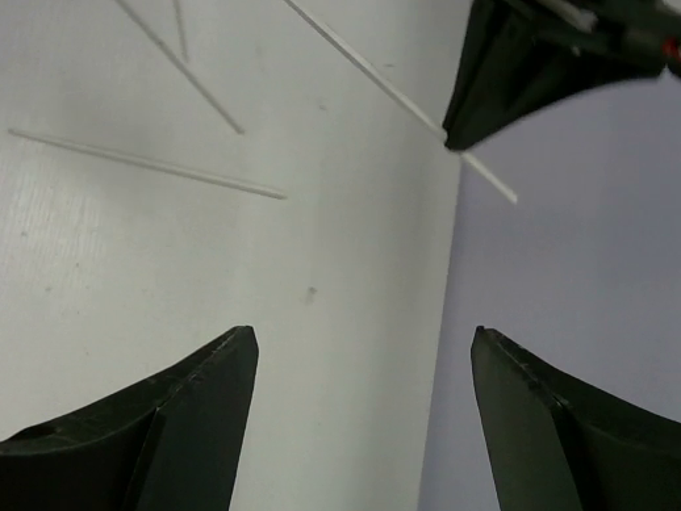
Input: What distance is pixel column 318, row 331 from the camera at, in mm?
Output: 548 millimetres
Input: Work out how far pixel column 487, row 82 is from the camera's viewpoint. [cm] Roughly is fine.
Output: 27 centimetres
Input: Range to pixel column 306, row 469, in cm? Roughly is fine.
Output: 53 centimetres
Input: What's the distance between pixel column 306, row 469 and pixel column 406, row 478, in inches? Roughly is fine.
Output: 8 inches
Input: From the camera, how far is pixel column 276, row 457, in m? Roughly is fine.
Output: 0.51 metres
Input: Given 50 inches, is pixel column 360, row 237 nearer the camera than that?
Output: Yes
